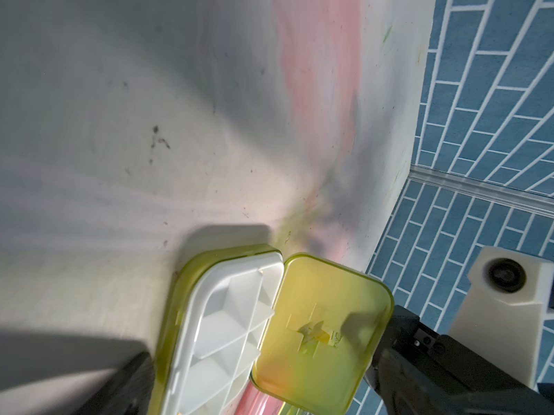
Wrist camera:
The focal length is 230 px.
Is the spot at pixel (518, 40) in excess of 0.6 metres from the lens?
No.
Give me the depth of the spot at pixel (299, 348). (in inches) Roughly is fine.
Estimated at 6 inches.
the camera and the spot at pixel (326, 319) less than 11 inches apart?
Yes.
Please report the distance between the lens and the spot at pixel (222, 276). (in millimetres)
I'd estimate 91 millimetres.
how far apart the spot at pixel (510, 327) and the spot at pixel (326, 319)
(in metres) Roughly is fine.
Approximately 0.10 metres.
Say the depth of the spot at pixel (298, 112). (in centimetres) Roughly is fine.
About 12 centimetres.
